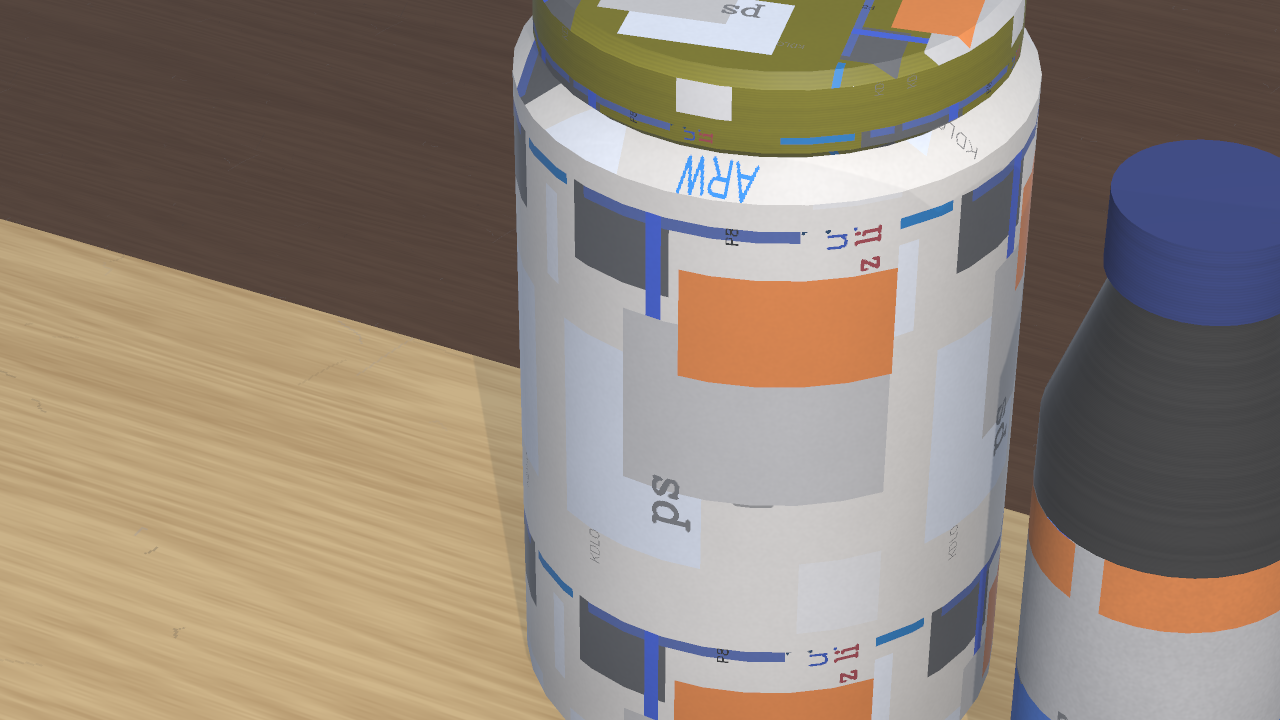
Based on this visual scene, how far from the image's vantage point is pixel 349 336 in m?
0.668

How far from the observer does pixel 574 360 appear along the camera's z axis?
0.513 m

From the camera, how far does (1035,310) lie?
2.143m

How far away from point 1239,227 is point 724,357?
0.084 meters

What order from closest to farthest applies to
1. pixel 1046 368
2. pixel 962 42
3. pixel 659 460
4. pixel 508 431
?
1. pixel 962 42
2. pixel 659 460
3. pixel 508 431
4. pixel 1046 368

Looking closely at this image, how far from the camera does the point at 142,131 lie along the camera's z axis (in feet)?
7.633

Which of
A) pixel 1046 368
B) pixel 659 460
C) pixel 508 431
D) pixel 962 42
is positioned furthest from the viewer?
pixel 1046 368

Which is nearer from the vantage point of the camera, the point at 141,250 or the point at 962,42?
the point at 962,42

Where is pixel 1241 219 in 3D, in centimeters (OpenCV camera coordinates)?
(8.7, -2.0, 46.0)

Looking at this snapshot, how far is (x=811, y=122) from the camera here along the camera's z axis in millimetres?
473

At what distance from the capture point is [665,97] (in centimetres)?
47.6

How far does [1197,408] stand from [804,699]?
0.101 metres

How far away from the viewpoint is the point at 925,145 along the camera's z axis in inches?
19.05

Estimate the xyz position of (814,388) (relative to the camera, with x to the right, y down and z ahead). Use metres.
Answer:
(0.027, 0.004, 0.498)

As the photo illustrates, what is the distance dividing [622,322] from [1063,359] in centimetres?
6.9

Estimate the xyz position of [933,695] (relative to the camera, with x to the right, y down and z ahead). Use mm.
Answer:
(51, 58, 550)

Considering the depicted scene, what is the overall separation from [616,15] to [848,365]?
6.5 centimetres

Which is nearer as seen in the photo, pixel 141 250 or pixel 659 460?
pixel 659 460

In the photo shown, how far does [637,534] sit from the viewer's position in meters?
0.523

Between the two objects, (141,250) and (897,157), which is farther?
(141,250)

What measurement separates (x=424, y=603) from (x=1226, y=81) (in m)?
1.868

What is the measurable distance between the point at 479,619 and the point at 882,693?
89 mm

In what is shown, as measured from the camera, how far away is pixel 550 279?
51.0 cm
